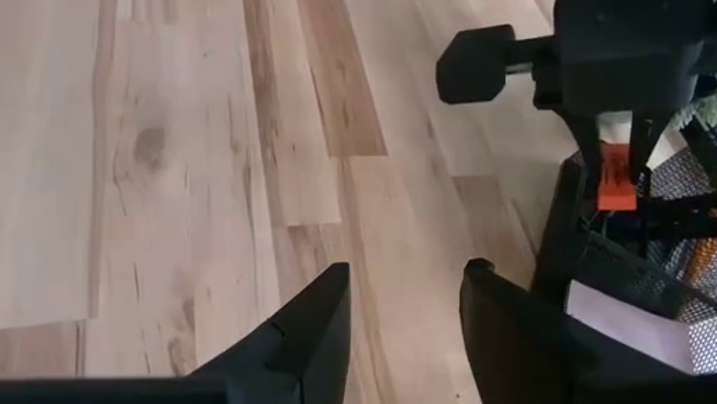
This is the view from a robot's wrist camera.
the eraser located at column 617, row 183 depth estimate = 0.288 m
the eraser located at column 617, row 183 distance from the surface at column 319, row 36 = 0.240 m
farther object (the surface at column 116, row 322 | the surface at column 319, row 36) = The surface at column 319, row 36
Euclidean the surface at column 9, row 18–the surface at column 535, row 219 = 0.371 m
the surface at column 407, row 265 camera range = 0.273 m
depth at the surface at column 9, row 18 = 0.288 m
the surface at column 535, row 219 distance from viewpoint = 0.319 m
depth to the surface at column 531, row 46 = 0.266 m
